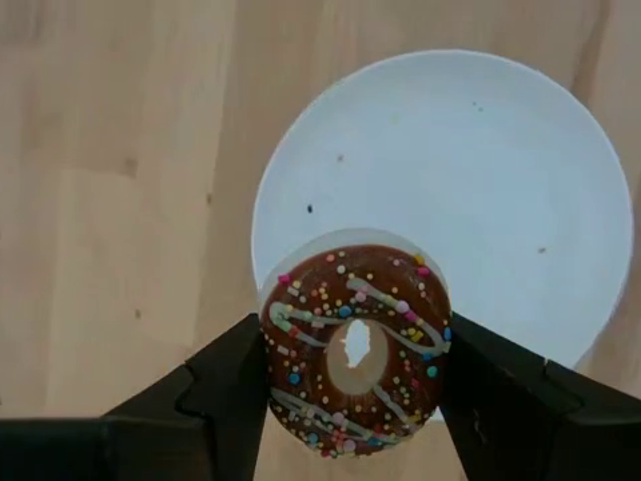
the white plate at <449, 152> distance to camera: 23.6cm
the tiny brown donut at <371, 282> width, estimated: 3.8cm
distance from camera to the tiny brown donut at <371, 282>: 8.8cm
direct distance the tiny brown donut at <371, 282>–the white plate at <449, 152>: 17.2cm
